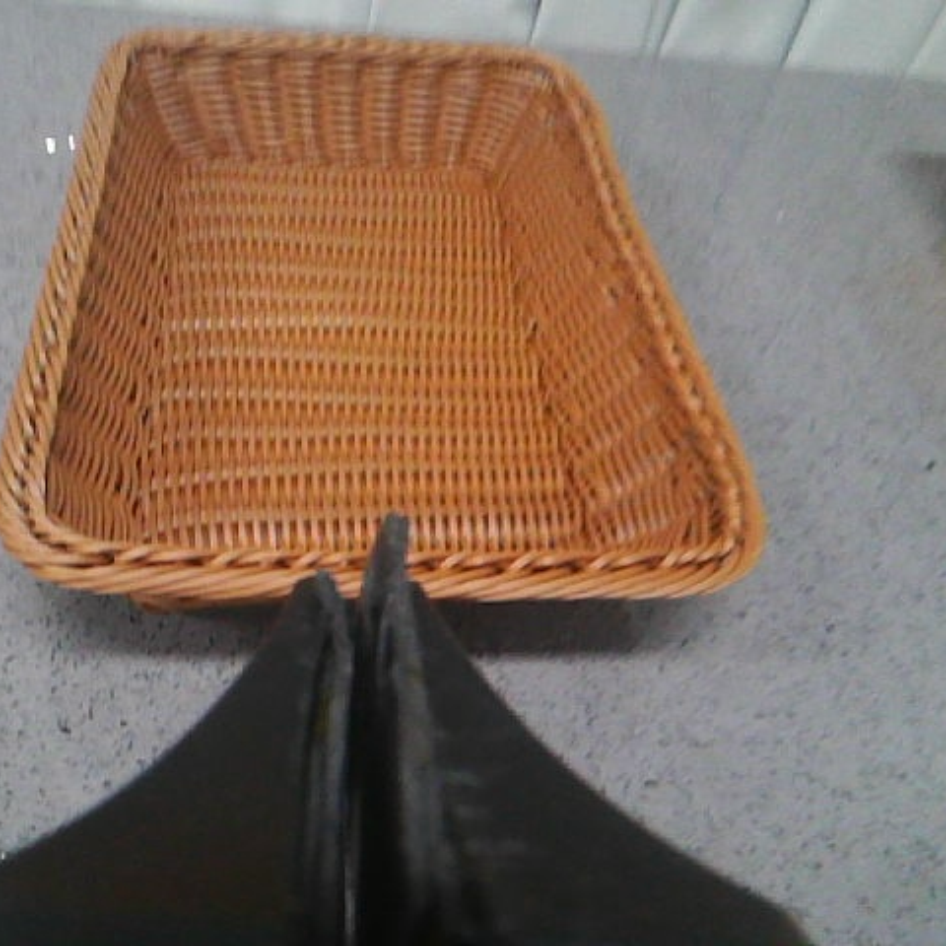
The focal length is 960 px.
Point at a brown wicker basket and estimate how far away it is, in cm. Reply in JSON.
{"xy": [355, 286], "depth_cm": 45.8}
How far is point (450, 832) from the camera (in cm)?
6.6
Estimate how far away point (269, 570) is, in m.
0.28
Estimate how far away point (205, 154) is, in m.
0.52
